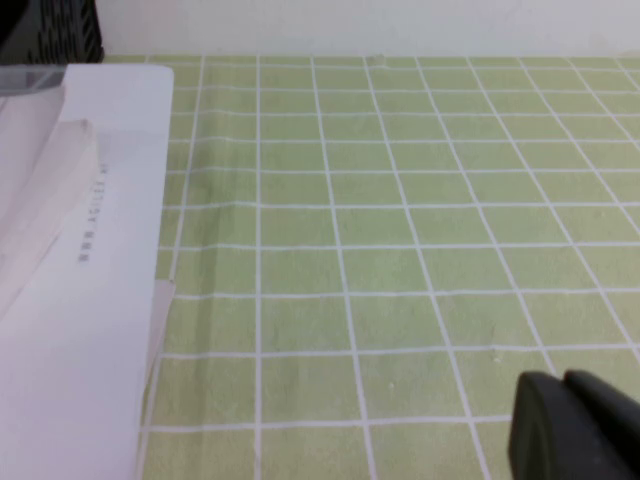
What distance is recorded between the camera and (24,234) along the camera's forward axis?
0.171m

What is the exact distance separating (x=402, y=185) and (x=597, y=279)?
0.423ft

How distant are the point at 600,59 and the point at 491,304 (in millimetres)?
343

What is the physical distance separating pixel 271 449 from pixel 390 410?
0.186 feet

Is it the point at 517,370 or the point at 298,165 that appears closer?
the point at 517,370

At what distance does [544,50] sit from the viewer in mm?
542

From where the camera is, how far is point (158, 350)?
290 millimetres

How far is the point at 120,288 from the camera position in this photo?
0.563ft

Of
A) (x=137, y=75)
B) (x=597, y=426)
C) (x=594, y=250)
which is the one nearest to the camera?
(x=597, y=426)

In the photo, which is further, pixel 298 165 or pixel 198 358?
pixel 298 165

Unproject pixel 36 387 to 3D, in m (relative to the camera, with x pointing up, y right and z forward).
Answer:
(-0.035, -0.068, 0.150)

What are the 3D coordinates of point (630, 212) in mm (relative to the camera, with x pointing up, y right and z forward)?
(23, 204, 392)

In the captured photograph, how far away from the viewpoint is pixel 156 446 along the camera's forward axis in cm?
25.5

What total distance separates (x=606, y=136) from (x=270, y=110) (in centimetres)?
25.3

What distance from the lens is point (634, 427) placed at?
9.0 centimetres

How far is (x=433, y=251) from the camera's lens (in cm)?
35.3

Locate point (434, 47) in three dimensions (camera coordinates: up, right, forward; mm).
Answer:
(175, 107, 531)

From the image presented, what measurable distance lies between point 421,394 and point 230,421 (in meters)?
0.088

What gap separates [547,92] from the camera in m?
0.500

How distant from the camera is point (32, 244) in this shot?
0.173m

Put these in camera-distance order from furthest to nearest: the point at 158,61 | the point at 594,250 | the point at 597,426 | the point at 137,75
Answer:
the point at 158,61 → the point at 594,250 → the point at 137,75 → the point at 597,426

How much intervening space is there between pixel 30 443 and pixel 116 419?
0.019m

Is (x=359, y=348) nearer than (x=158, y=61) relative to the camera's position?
Yes
